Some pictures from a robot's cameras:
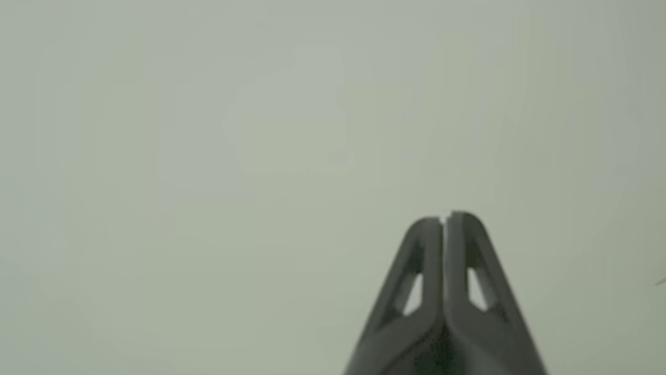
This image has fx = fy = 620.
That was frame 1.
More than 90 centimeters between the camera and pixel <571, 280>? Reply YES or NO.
NO
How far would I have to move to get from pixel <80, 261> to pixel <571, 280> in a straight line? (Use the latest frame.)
About 51.5 centimeters
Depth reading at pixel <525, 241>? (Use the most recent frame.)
About 63.2 centimeters
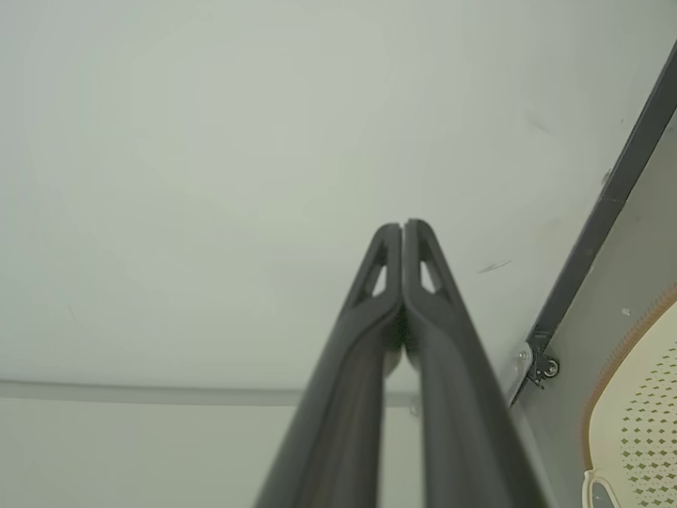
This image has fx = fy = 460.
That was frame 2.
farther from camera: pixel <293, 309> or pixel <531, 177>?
Pixel <293, 309>
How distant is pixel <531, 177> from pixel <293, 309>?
About 41.1 centimeters
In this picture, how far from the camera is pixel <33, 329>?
About 76.7 centimeters
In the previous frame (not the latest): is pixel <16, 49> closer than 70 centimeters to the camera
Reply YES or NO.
YES
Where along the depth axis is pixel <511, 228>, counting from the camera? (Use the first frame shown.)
About 62.4 centimeters
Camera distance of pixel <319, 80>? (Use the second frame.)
About 52.0 centimeters
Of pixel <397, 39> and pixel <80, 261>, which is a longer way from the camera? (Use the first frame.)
Pixel <80, 261>
